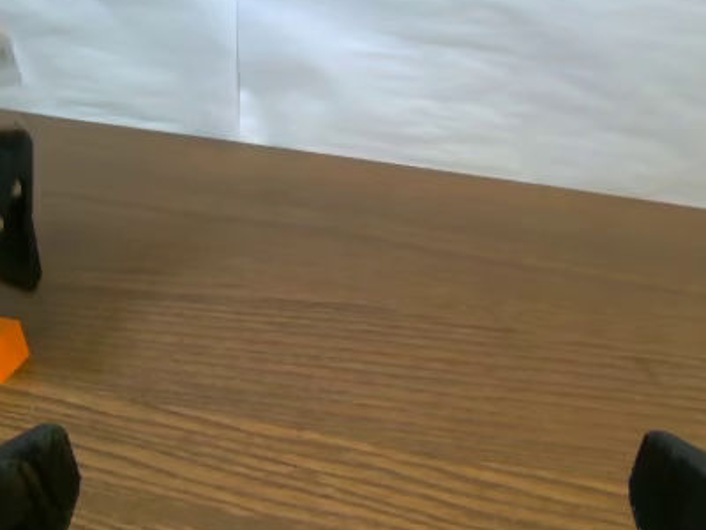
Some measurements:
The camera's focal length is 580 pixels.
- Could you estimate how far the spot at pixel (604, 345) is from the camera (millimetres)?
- approx. 398 mm
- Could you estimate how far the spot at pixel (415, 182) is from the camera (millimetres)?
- approx. 601 mm
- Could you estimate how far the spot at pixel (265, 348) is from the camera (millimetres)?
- approx. 368 mm
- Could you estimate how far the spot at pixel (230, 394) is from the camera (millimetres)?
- approx. 331 mm
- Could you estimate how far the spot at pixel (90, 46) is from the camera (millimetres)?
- approx. 627 mm
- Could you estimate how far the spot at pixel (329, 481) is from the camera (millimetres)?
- approx. 285 mm
